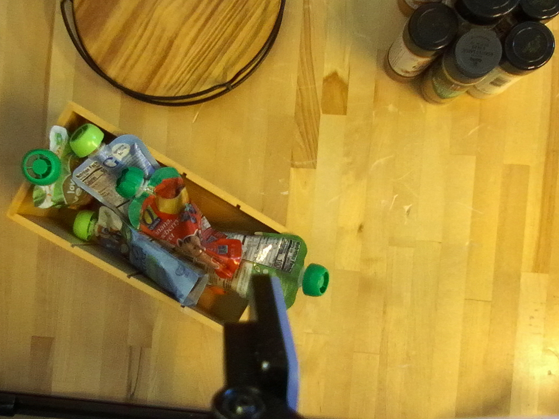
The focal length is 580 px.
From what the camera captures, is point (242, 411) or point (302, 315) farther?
point (302, 315)

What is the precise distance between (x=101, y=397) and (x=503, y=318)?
45.5 centimetres

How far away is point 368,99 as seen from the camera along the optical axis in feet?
2.167

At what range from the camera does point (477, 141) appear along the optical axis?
2.171ft

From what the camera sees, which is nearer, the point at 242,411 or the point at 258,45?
the point at 242,411

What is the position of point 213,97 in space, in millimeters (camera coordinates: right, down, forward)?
(-74, -122, 636)

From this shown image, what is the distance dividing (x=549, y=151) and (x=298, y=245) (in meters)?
0.295

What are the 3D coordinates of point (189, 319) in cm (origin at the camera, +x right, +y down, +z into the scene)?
(-10.2, 12.5, 64.1)

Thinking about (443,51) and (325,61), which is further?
(325,61)

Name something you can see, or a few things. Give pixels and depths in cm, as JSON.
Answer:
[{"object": "pouches", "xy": [182, 230], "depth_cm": 54.4}]

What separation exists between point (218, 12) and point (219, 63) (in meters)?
0.055

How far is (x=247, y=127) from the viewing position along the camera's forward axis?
25.78 inches

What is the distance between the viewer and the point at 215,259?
546mm

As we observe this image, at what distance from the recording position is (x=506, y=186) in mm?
660

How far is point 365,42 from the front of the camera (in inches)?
26.13

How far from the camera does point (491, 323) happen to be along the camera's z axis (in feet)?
2.140

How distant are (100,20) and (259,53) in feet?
0.587

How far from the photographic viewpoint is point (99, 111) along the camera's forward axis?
650mm
